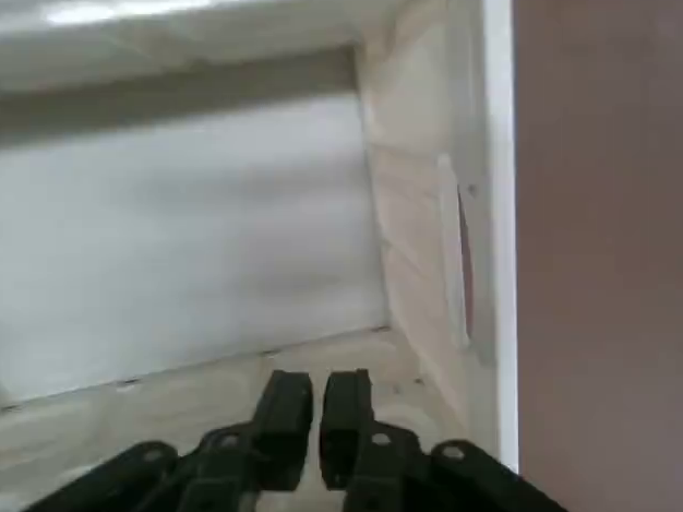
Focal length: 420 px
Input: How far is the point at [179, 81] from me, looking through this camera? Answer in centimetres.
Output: Approximately 30.7 centimetres.
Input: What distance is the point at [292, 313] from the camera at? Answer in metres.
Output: Roughly 0.376 metres.
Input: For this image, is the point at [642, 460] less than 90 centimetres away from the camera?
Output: yes
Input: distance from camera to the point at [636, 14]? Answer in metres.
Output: 0.359 metres.
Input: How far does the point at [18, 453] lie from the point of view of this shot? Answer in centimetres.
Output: The depth is 33.0 centimetres.
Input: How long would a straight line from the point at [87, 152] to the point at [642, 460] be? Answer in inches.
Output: About 27.5 inches apart.
